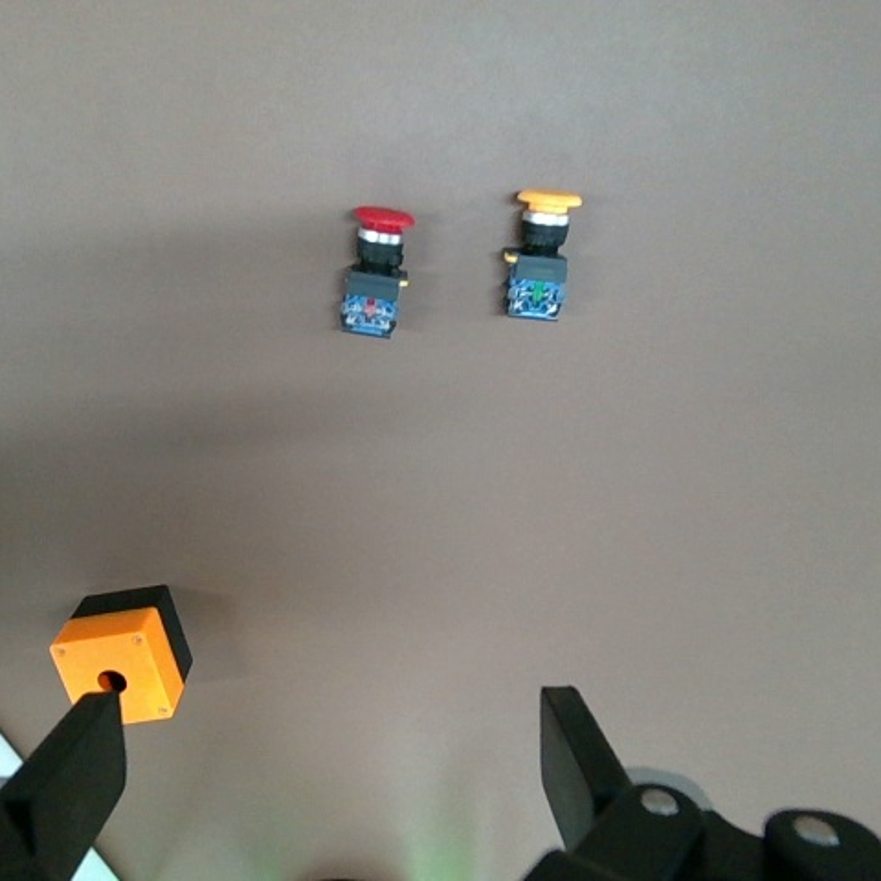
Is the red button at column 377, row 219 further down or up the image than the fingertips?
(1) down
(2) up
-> (2)
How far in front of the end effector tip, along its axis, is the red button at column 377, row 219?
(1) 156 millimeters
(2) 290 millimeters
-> (2)
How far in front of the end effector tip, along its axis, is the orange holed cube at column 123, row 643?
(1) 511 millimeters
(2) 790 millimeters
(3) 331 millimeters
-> (3)
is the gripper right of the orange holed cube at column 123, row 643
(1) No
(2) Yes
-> (2)
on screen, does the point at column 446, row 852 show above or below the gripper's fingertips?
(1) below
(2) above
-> (1)
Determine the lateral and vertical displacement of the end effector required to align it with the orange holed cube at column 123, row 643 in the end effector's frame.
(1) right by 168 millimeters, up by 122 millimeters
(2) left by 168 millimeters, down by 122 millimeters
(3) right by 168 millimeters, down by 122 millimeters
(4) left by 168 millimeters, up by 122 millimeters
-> (2)
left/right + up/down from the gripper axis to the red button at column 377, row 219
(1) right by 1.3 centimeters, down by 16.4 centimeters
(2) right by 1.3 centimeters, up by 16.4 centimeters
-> (2)
